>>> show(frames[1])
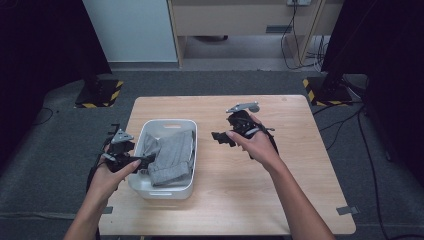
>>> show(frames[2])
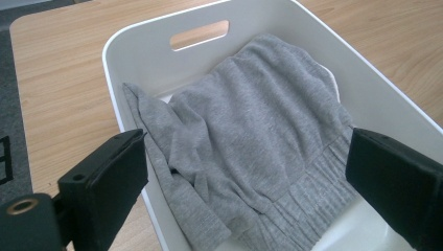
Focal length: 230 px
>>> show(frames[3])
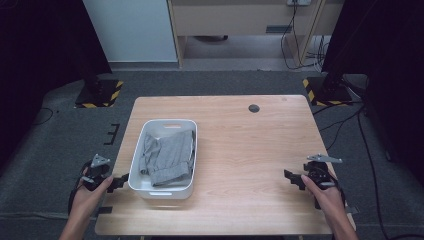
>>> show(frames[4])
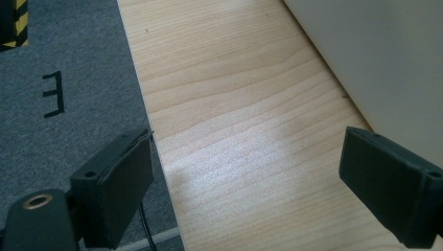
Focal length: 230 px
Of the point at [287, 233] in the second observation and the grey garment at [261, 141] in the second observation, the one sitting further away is the grey garment at [261, 141] in the second observation.
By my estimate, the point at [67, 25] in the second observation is 33.8 centimetres from the camera.
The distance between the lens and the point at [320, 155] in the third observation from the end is 19.4 centimetres.
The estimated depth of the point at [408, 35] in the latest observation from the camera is 8.9 centimetres.
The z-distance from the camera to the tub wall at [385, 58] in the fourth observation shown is 10.2 centimetres.
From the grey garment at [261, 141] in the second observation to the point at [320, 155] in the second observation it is 5.1 centimetres.
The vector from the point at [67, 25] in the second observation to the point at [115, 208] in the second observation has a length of 37.9 centimetres.
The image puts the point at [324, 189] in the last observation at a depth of 12.3 centimetres.
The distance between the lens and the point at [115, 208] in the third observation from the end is 6.9 centimetres.
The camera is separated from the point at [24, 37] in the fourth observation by 95.3 centimetres.
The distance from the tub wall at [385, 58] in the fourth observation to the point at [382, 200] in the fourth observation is 6.5 centimetres.
